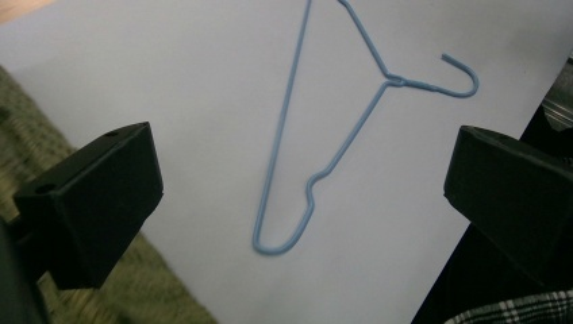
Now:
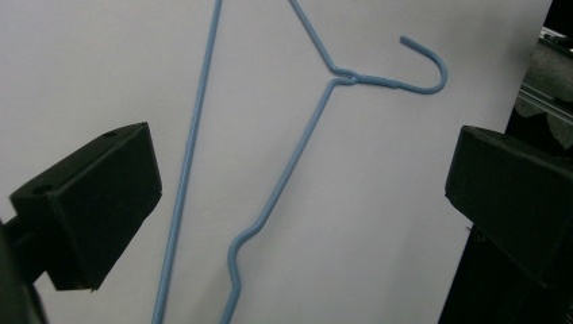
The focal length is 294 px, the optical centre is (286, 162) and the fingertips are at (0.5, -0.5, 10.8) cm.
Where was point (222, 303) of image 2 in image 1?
[301, 214]
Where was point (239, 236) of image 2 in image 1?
[315, 175]
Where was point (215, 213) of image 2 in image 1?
[298, 160]
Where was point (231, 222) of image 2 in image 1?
[309, 166]
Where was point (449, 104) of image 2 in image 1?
[478, 107]
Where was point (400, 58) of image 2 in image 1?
[440, 70]
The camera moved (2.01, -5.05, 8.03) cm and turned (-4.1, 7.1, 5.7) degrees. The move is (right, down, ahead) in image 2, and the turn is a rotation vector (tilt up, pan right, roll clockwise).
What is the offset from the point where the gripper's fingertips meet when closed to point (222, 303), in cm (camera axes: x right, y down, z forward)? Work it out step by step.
In image 1: (301, 214)
Lens distortion: small
Corrected for the turn = (301, 214) rotated by (4.1, -7.1, -5.7) degrees = (269, 193)
Parallax in y = 193 - 303 = -110 px
Pixels from centre = 193 - 162 = 31 px
Depth = (focal length * move down - pixels from centre * move ahead) / parallax = (294 * (-5.05) - 31 * 8.03) / (-110) = (-1484.7 - 248.93) / (-110) = -1733.63 / (-110) = 15.8 cm
Right of the camera = (x - centre x) * depth / focal length = (222 - 286) * 15.8 / 294 = -3.4 cm
Down from the camera = (y - centre y) * depth / focal length = (303 - 162) * 15.8 / 294 = 7.6 cm
Offset = (right, down, depth) - fingertips = (-3.4, 7.6, 15.8) - (0.5, -0.5, 10.8) = (-3.9, 8.1, 5.0) cm
If I closed now, would that point be between the fingertips? no
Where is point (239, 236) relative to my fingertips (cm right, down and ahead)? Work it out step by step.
In image 1: (315, 175)
Lens distortion: small
Corrected for the turn = (315, 175) rotated by (4.1, -7.1, -5.7) degrees = (279, 153)
Parallax in y = 153 - 236 = -83 px
Pixels from centre = 153 - 162 = -9 px
Depth = (focal length * move down - pixels from centre * move ahead) / parallax = (294 * (-5.05) - (-9) * 8.03) / (-83) = (-1484.7 - (-72.27)) / (-83) = -1412.43 / (-83) = 17.0 cm
Right of the camera = (x - centre x) * depth / focal length = (239 - 286) * 17.0 / 294 = -2.7 cm
Down from the camera = (y - centre y) * depth / focal length = (236 - 162) * 17.0 / 294 = 4.3 cm
Offset = (right, down, depth) - fingertips = (-2.7, 4.3, 17.0) - (0.5, -0.5, 10.8) = (-3.2, 4.8, 6.2) cm
If I closed now, would that point be between the fingertips? no
